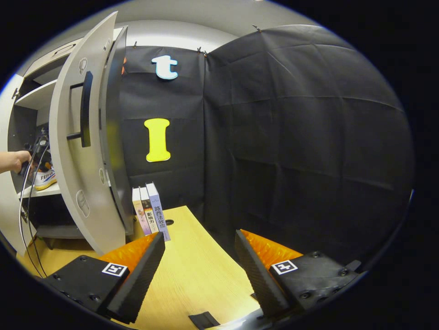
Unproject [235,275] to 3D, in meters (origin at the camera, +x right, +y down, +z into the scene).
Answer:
(0.071, 0.397, 0.337)

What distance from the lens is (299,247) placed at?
0.60 m

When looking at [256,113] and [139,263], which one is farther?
[256,113]

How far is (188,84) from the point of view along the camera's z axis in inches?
34.55

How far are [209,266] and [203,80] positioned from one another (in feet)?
4.15

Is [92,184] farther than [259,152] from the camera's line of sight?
No

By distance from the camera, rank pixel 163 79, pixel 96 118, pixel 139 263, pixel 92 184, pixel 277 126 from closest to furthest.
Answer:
pixel 139 263
pixel 92 184
pixel 96 118
pixel 277 126
pixel 163 79

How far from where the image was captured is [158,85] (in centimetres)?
73.6

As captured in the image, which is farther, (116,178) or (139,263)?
(116,178)

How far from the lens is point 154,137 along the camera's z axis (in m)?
0.78

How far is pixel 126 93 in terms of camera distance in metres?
0.61

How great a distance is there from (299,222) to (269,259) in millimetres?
700

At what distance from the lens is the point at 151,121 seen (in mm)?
748

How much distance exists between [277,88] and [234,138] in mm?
415

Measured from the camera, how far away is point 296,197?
2.040 feet

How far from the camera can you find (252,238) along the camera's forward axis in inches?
4.66

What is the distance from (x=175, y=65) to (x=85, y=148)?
0.98 meters

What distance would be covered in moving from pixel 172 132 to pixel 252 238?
0.86m

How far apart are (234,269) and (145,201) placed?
0.41 m

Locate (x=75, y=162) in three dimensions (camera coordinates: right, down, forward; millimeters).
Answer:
(-227, -8, 147)

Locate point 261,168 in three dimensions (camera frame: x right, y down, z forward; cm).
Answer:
(22.5, 1.9, 75.1)

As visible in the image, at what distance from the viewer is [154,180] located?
81.3cm

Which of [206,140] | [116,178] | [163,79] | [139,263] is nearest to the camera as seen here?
[139,263]
